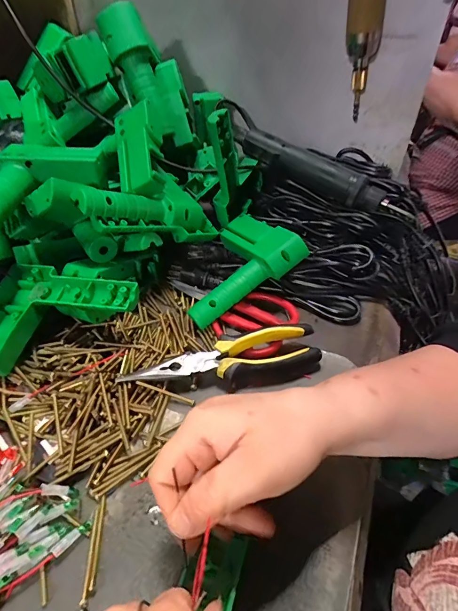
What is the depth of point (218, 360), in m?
0.34
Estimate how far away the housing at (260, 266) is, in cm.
42.8
